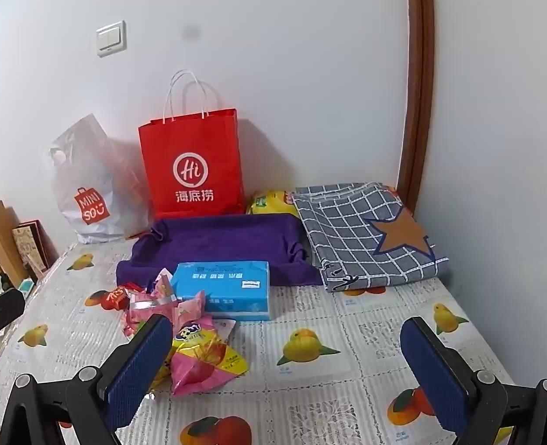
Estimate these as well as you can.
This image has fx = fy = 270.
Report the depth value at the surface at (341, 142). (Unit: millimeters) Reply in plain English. In this image, the depth of the surface at (341, 142) is roughly 685mm.
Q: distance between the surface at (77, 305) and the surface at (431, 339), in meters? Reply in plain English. Measured in 3D, the distance from the surface at (77, 305) to the surface at (431, 339) is 0.56m.
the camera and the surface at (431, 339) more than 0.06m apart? Yes.
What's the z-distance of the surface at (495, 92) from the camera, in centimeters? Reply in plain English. The range from the camera to the surface at (495, 92) is 34cm.
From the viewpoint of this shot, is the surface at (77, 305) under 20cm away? No.
